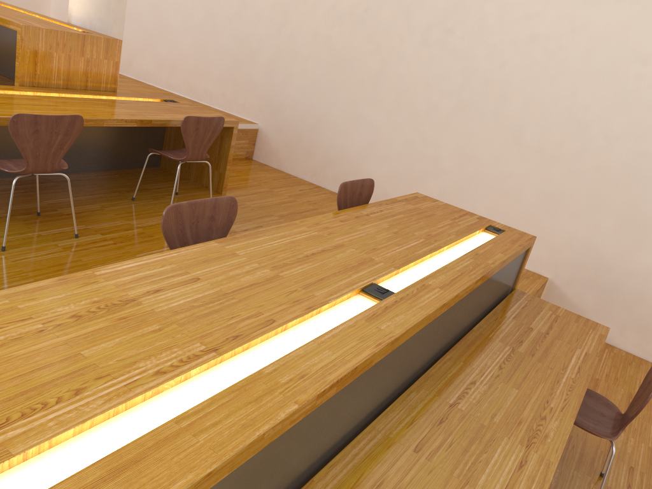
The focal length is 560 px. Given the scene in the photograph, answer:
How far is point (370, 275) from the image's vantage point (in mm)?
2044

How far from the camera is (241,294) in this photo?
166 cm

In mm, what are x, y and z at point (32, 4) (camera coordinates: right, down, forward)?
(-3686, -3014, 7098)

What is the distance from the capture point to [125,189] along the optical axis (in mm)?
4114

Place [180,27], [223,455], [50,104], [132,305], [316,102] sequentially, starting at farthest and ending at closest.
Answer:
[180,27] → [316,102] → [50,104] → [132,305] → [223,455]

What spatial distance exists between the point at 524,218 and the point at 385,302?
309 cm

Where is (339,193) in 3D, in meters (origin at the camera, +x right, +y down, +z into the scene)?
(0.07, -0.26, 2.86)

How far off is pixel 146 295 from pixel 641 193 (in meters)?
3.82

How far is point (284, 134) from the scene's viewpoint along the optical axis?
5686mm

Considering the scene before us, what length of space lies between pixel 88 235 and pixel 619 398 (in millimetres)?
3403

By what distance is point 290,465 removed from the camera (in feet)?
4.43

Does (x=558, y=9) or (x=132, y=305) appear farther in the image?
(x=558, y=9)

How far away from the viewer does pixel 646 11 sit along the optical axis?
3.90m

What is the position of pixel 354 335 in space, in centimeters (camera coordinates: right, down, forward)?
(8, 26, 159)

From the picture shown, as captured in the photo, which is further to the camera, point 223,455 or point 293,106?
point 293,106

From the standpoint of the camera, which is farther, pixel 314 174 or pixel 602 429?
pixel 314 174

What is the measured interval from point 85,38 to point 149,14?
2.76m

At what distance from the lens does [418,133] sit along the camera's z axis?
16.2ft

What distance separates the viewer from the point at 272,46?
558 centimetres

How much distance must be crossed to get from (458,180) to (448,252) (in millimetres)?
2363

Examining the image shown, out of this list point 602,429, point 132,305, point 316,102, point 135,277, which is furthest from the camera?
point 316,102

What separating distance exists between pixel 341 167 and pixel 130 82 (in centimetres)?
276

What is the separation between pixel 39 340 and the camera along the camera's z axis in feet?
4.04
